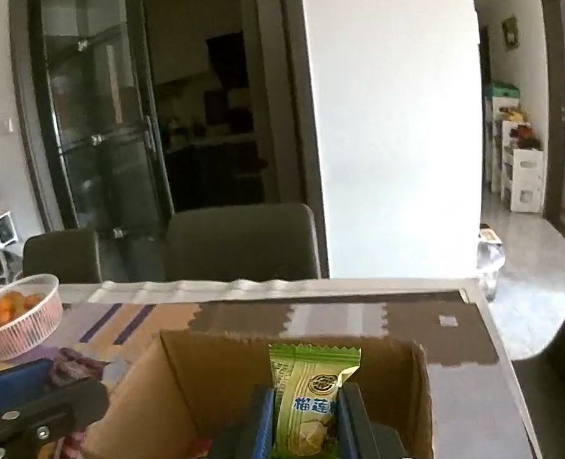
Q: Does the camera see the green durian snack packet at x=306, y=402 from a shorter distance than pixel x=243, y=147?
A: yes
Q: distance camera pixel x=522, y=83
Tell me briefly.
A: Pixel x=522, y=83 has a depth from the camera of 3.101 metres.
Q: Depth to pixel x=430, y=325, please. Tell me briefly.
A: The z-distance from the camera to pixel x=430, y=325 is 0.526 metres.
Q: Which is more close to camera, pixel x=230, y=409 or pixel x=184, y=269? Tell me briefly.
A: Of pixel x=184, y=269 and pixel x=230, y=409, the one nearer the lens is pixel x=230, y=409.
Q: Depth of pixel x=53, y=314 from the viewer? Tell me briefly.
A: From the lens, pixel x=53, y=314 is about 0.660 metres away.
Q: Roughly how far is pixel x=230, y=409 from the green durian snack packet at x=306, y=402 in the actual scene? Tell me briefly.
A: The distance from pixel x=230, y=409 to the green durian snack packet at x=306, y=402 is 0.268 metres.
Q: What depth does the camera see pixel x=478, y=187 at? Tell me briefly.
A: Pixel x=478, y=187 has a depth from the camera of 1.275 metres.
